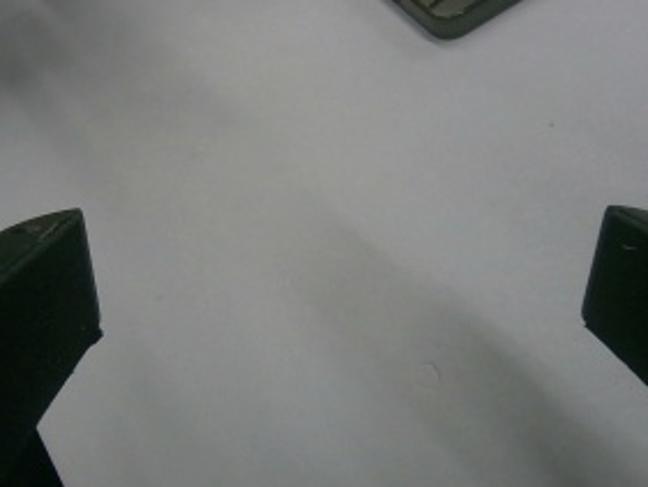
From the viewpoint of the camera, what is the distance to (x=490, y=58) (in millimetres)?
184

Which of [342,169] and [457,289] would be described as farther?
[342,169]

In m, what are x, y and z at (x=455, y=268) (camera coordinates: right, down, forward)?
(0.039, 0.007, 0.150)

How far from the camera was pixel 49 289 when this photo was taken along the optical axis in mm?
71

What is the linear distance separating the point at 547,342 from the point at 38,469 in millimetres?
157

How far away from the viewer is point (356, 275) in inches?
6.20

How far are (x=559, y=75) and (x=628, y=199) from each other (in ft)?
0.17

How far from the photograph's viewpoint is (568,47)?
17.6 cm

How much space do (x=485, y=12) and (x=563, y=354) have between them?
0.421 ft

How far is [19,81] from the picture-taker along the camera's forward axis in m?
0.27

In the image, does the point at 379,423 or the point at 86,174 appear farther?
the point at 86,174

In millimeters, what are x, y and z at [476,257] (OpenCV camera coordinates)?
(45, 4, 150)

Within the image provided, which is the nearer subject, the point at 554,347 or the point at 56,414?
the point at 554,347

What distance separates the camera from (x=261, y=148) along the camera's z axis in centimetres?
19.4

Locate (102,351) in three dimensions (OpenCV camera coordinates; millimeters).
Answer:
(-76, 37, 170)

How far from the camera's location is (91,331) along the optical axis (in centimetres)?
8.3

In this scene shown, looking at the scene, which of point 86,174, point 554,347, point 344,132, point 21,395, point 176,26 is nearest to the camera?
point 21,395

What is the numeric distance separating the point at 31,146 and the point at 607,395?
254mm

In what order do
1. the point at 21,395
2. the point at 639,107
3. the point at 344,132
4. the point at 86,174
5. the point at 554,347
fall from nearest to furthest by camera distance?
the point at 21,395 → the point at 554,347 → the point at 639,107 → the point at 344,132 → the point at 86,174

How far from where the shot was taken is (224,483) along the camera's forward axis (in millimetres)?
138

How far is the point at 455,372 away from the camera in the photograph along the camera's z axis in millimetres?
136

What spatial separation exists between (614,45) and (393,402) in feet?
0.46

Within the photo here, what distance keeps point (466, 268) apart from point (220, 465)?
90 millimetres
